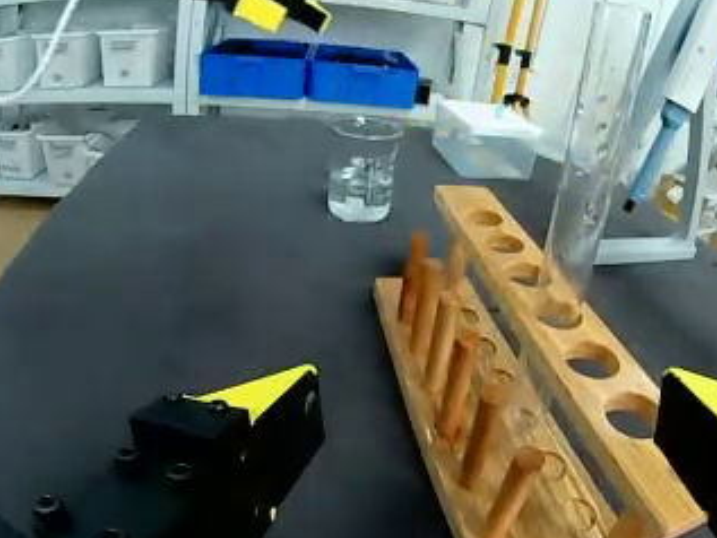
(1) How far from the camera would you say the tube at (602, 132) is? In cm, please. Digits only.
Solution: 13.8
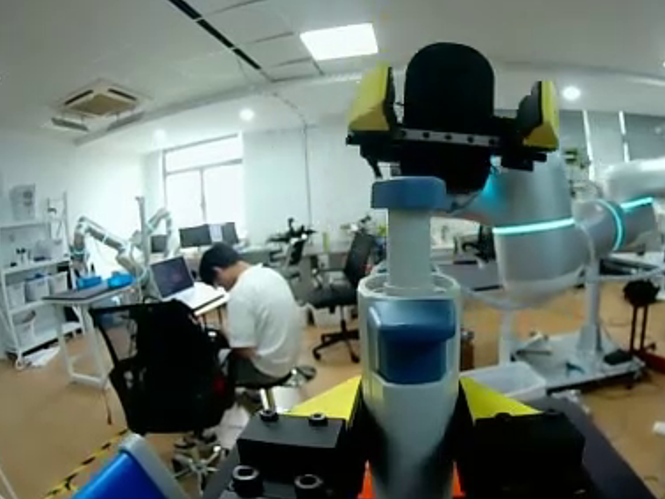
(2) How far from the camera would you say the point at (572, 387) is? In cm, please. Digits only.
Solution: 180.0
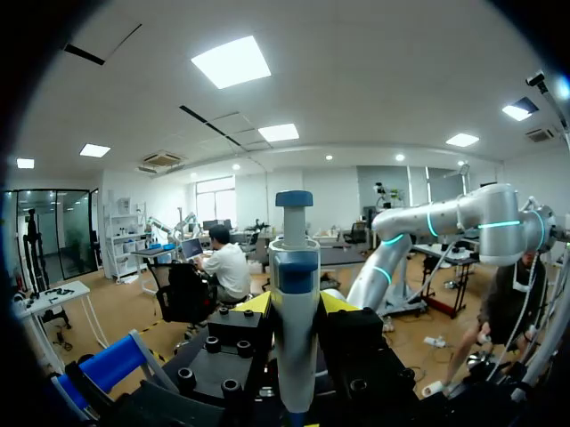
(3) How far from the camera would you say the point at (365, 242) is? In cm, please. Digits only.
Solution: 463.9
